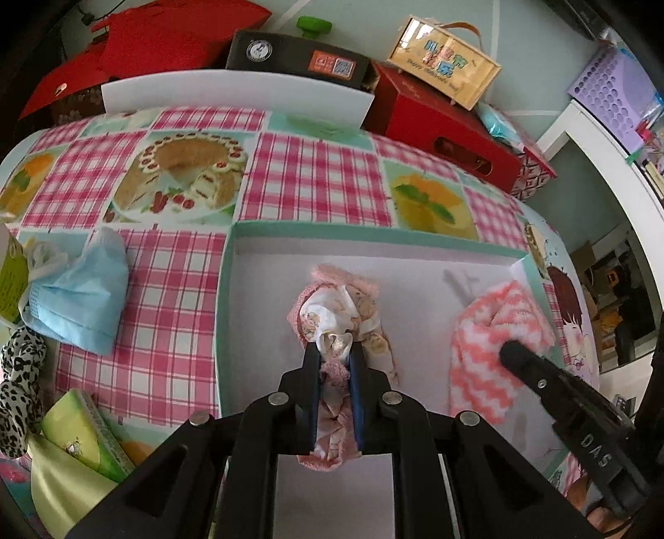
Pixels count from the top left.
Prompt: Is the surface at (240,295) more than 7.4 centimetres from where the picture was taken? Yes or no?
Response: yes

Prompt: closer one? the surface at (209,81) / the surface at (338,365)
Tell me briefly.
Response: The surface at (338,365).

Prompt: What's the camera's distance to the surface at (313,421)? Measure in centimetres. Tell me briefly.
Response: It's roughly 7.1 centimetres from the lens.

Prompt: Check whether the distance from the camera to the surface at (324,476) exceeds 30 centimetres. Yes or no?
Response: no

